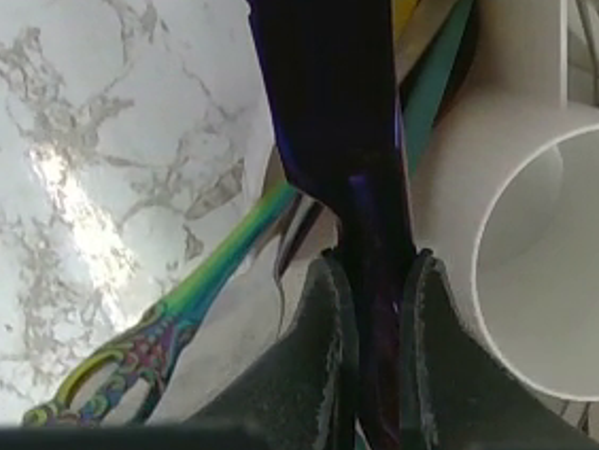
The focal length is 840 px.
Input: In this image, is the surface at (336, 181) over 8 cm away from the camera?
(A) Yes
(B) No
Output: (A) Yes
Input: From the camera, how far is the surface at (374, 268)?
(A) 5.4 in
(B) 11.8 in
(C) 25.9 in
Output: (A) 5.4 in
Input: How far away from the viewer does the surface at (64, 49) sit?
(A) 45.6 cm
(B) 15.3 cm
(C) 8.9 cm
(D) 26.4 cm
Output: (D) 26.4 cm
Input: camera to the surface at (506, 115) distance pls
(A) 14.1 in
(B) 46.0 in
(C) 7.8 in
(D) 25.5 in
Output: (C) 7.8 in
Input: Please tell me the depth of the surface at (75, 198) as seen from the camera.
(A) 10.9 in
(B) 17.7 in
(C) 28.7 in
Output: (A) 10.9 in
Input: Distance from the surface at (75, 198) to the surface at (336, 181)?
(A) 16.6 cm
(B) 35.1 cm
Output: (A) 16.6 cm
